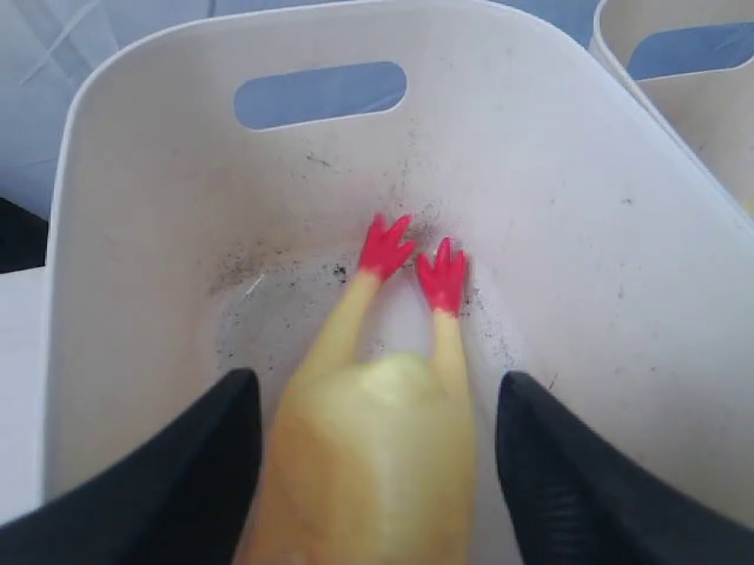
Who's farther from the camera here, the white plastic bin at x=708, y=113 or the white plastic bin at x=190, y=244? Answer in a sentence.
Of the white plastic bin at x=708, y=113 and the white plastic bin at x=190, y=244, the one sitting further away is the white plastic bin at x=708, y=113.
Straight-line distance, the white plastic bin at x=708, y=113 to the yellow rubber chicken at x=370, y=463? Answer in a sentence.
The segment joining the white plastic bin at x=708, y=113 and the yellow rubber chicken at x=370, y=463 has a length of 27.0 centimetres.
